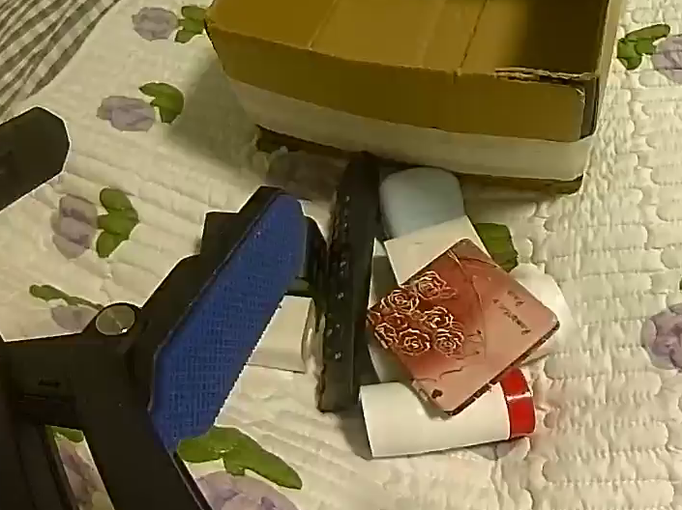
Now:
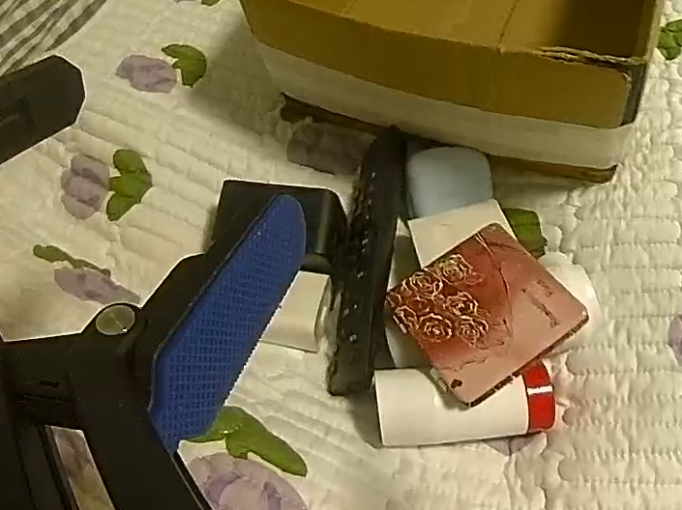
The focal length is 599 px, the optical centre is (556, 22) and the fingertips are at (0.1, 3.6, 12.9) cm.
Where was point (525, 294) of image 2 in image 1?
[497, 305]
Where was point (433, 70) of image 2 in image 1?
[398, 96]
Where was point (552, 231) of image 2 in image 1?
[523, 243]
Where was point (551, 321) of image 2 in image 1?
[523, 329]
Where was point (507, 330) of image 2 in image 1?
[481, 341]
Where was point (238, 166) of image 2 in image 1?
[218, 199]
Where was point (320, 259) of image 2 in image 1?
[303, 283]
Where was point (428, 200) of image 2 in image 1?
[401, 220]
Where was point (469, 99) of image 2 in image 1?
[435, 122]
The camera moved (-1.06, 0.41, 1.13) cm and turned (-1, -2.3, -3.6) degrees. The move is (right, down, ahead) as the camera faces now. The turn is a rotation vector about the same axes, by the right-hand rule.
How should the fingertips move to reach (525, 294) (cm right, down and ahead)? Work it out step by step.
In image 1: (497, 305)
Lens distortion: too large to triangulate
Depth by eye ≈ 23.5 cm
Right of the camera ≈ -1.3 cm
Down from the camera ≈ 11.5 cm
Offset = (right, down, depth) - fingertips = (-1.3, 11.5, 23.5) - (0.1, 3.6, 12.9) = (-1.4, 7.9, 10.6) cm
Between the fingers? no
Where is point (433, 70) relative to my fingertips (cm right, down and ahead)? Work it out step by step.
In image 1: (398, 96)
Lens distortion: too large to triangulate
Depth by eye ≈ 27.8 cm
Right of the camera = (x - centre x) · depth / focal length = (433 - 556) · 27.8 / 599 = -5.7 cm
Down from the camera = (y - centre y) · depth / focal length = (70 - 22) · 27.8 / 599 = 2.2 cm
Offset = (right, down, depth) - fingertips = (-5.7, 2.2, 27.8) - (0.1, 3.6, 12.9) = (-5.8, -1.4, 14.9) cm
Between the fingers? no
